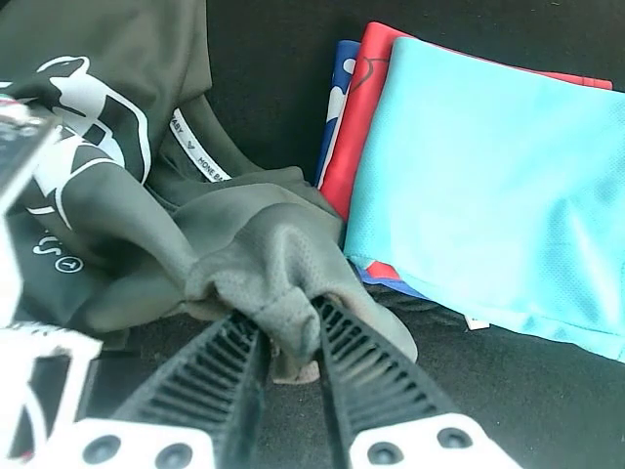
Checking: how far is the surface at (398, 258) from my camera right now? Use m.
0.219 metres

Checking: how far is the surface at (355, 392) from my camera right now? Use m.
0.091 metres

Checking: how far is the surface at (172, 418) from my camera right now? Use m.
0.083 metres

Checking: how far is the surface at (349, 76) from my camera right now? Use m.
0.281 metres

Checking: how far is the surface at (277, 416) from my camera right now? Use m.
0.273 metres

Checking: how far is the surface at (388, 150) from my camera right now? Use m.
0.231 metres

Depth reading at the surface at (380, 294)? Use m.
0.292 metres

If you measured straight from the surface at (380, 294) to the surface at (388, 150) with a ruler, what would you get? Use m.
0.104 metres

